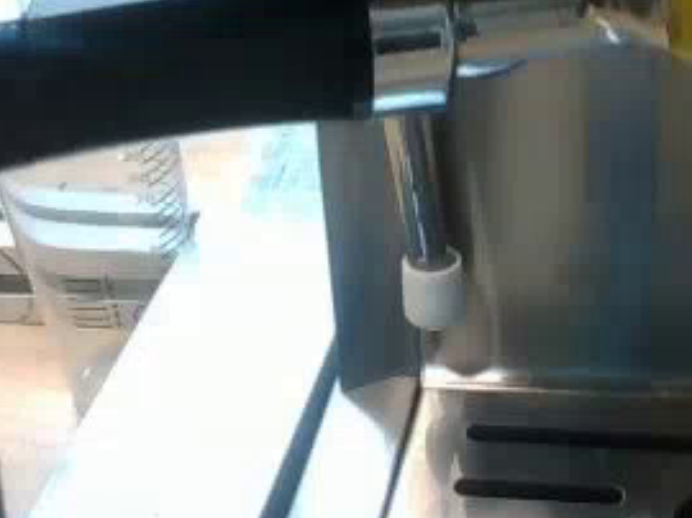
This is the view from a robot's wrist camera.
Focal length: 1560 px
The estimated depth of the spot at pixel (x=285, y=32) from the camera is 219 mm.
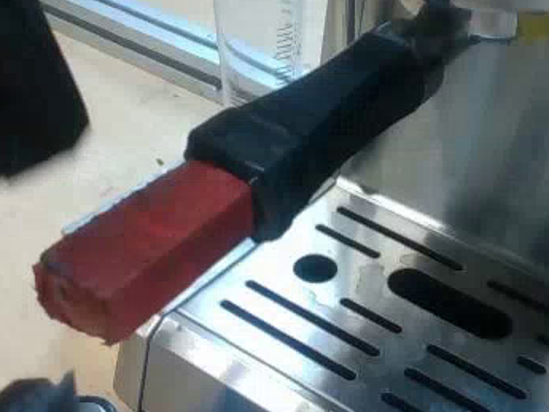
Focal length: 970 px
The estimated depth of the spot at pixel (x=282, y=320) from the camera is 386 mm.
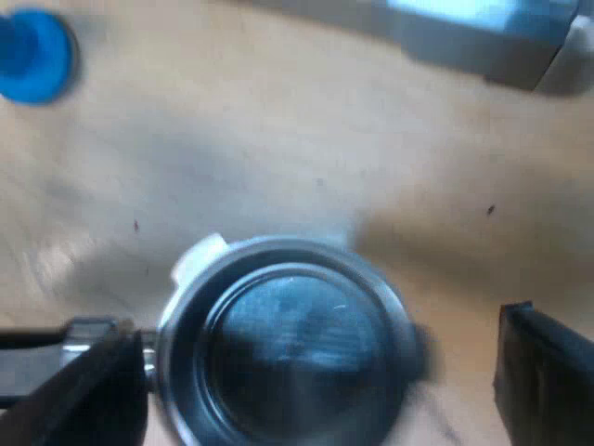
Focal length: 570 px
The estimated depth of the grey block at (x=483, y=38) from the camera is 230 mm.
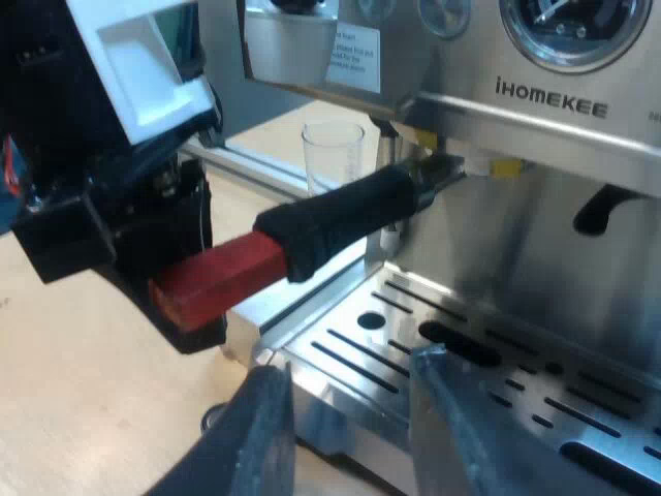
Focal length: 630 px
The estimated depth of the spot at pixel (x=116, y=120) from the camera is 203 mm.
